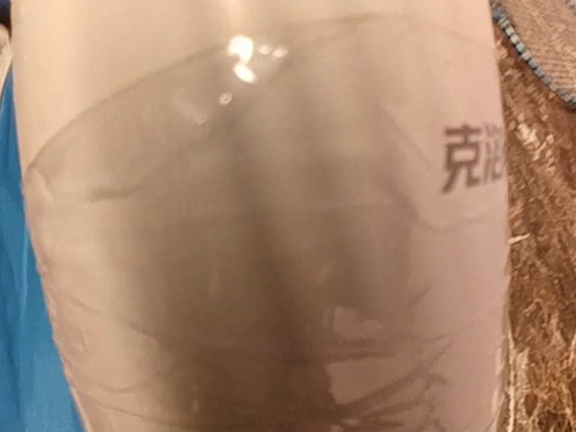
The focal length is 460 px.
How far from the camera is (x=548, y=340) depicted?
29.5 cm

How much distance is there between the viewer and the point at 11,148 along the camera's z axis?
0.608 ft

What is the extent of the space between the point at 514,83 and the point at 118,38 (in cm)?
40.5

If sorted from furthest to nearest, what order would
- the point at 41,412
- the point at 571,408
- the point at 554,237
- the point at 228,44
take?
1. the point at 554,237
2. the point at 571,408
3. the point at 41,412
4. the point at 228,44

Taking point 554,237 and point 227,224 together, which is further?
point 554,237

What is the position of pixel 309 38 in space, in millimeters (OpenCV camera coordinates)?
(2, -18, 45)

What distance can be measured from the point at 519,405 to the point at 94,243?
0.31 m

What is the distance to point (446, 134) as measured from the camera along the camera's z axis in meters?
0.05

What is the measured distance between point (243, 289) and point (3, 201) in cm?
18.0

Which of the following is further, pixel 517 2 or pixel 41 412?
pixel 517 2

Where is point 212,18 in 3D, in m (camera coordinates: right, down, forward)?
(-0.008, -0.020, 0.044)

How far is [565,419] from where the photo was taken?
28.1cm

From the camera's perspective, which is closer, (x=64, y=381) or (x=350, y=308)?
(x=350, y=308)

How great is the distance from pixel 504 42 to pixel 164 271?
17.24 inches

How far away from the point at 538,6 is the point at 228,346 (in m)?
0.56

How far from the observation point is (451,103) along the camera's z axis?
5.1 cm

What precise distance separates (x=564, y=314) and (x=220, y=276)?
0.35 m

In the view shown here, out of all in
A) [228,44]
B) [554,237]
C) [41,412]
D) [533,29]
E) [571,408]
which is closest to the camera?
[228,44]

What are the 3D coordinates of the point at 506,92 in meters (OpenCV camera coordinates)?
(0.187, -0.108, 0.360)

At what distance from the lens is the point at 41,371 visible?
0.17m

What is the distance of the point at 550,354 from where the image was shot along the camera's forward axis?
29.2cm

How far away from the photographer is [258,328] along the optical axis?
47 mm

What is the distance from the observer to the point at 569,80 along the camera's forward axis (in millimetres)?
418
